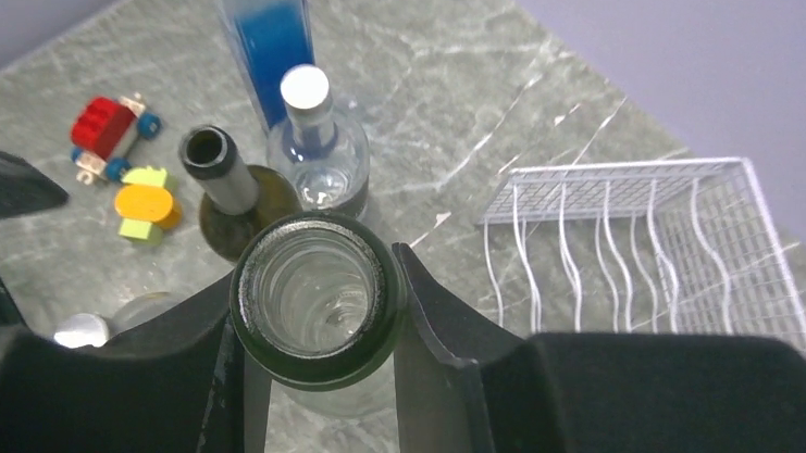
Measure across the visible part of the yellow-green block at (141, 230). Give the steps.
True size ~ 4.3 cm
Opposite edges: (121, 226), (162, 236)
Apparent size = sqrt((162 - 121)**2 + (236 - 226)**2) = 42 px
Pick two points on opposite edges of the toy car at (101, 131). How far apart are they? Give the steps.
True size ~ 6.4 cm
Opposite edges: (80, 115), (127, 152)
Apparent size = sqrt((127 - 80)**2 + (152 - 115)**2) = 60 px
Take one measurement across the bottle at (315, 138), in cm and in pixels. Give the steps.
True size ~ 8.6 cm
Opposite edges: (271, 131), (367, 147)
Apparent size = sqrt((367 - 271)**2 + (147 - 131)**2) = 97 px
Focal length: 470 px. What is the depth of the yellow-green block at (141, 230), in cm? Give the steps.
Depth = focal length * true size / apparent size = 470 * 4.3 / 42 = 48.1 cm
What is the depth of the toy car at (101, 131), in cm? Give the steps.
Depth = focal length * true size / apparent size = 470 * 6.4 / 60 = 50.1 cm
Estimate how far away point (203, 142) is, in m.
0.249
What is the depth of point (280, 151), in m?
0.398
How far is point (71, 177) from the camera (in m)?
0.552
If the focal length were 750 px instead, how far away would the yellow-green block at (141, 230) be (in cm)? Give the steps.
Depth = focal length * true size / apparent size = 750 * 4.3 / 42 = 76.8 cm
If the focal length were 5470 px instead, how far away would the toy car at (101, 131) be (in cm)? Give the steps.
Depth = focal length * true size / apparent size = 5470 * 6.4 / 60 = 583.5 cm
